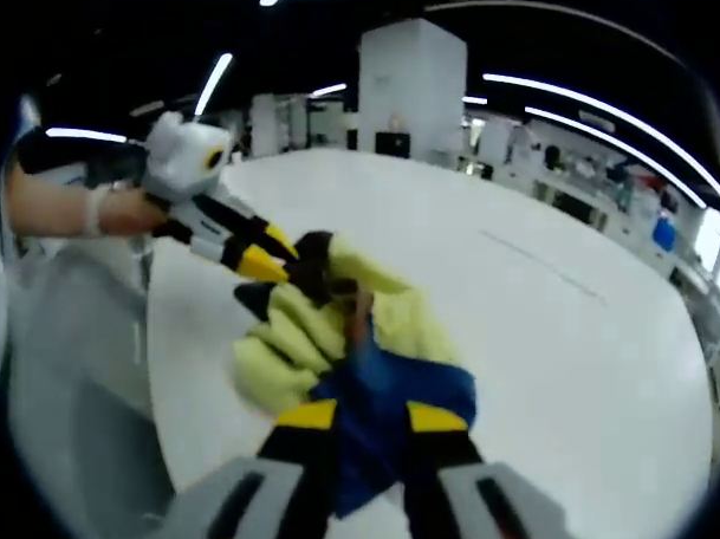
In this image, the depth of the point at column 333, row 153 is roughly 1.51 metres.
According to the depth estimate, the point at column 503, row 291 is 0.30 metres from the camera.
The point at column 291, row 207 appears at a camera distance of 0.55 metres.
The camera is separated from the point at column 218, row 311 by 0.26 metres.
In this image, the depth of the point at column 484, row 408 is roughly 0.16 metres.
